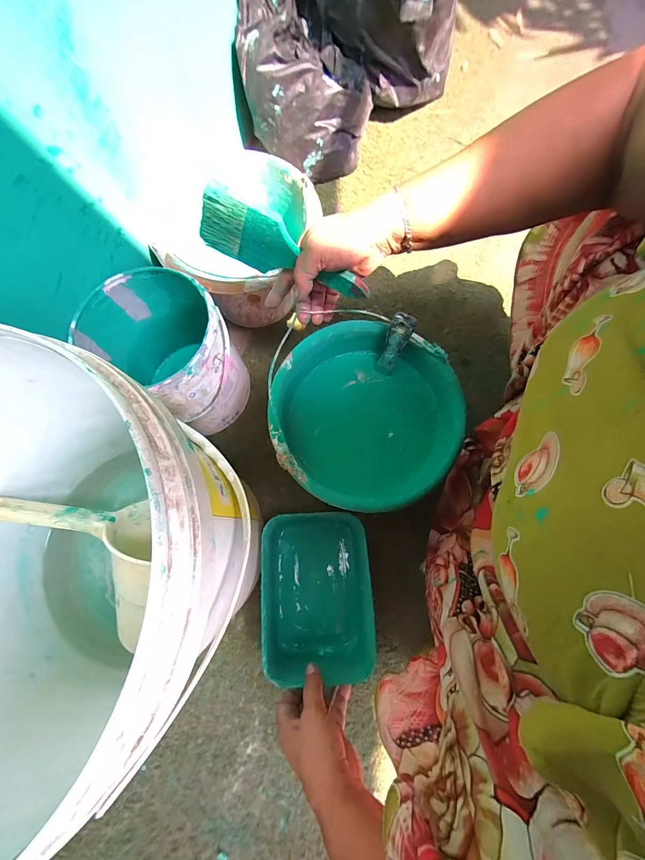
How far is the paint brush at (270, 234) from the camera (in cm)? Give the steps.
Edge pixels: (202, 209), (368, 293)
Real size parallel to the image plane ≈ 20.1 cm
Size in pixels = √((368 - 202)² + (293 - 209)²) = 186 px
Focal length ≈ 330 px
Distance from the camera = focal length × real size / size in pixels = 330 × 20.1 / 186 = 35.7 cm
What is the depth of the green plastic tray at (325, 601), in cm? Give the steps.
Edge pixels: (319, 513), (328, 687)
Real size parallel to the image plane ≈ 24.5 cm
Size in pixels = √((328 - 319)² + (687 - 513)²) = 174 px
Distance from the camera = focal length × real size / size in pixels = 330 × 24.5 / 174 = 46.5 cm
